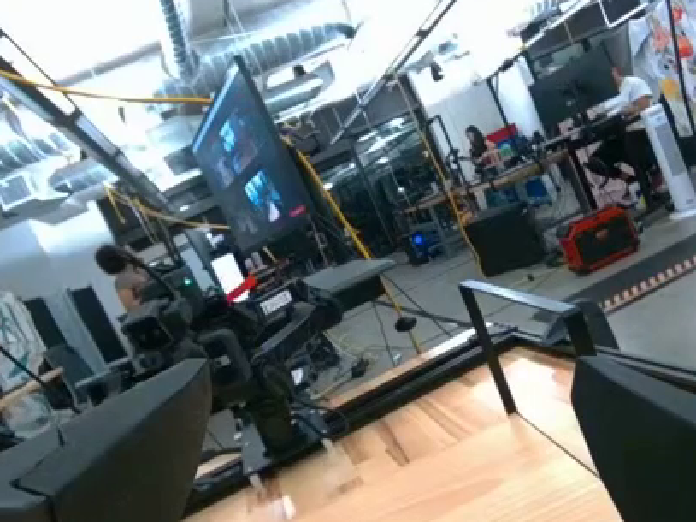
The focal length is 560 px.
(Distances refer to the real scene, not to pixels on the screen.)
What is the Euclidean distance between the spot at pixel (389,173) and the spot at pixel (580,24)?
2.10 metres.
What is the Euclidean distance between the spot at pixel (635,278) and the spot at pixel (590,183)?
1.37 metres.
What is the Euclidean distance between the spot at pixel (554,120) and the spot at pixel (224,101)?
3.80 metres.
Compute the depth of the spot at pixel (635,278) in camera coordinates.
3.24 metres.
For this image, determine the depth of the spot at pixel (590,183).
4.39 metres.
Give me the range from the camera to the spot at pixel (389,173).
5.08 metres.
